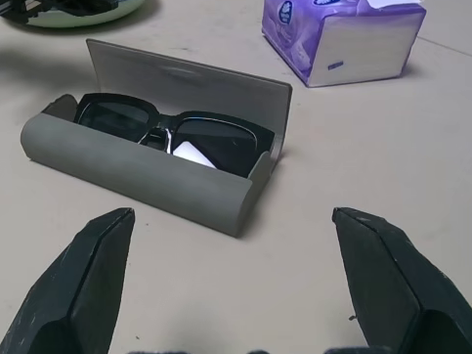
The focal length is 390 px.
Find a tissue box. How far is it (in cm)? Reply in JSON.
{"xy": [334, 39], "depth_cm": 30.7}
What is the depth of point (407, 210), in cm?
22.3
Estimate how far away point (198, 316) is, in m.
0.171
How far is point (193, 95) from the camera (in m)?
0.261
